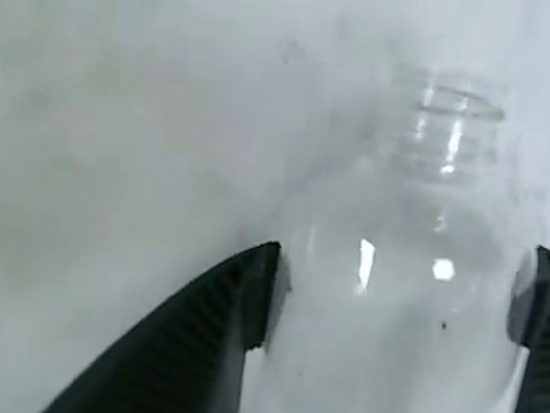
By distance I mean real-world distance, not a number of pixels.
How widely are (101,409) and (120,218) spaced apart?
52 millimetres

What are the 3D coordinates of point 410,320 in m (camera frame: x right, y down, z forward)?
(0.026, 0.022, 0.126)

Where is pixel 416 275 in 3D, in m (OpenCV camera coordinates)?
(0.027, 0.013, 0.123)

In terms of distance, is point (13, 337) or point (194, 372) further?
point (13, 337)

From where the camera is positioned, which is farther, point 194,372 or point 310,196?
point 310,196

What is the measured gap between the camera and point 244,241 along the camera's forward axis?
13.4 cm

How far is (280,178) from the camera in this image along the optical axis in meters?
0.129

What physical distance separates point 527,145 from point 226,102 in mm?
59

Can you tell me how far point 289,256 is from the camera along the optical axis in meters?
0.124

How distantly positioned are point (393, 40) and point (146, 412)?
7.5cm

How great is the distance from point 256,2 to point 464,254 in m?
0.061

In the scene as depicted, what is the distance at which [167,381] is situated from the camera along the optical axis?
0.094m

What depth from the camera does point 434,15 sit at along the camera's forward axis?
4.61 inches

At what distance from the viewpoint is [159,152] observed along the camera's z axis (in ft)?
0.423

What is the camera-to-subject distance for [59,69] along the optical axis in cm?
12.5

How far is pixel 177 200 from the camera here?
13.2 cm

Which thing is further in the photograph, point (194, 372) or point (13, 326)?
point (13, 326)
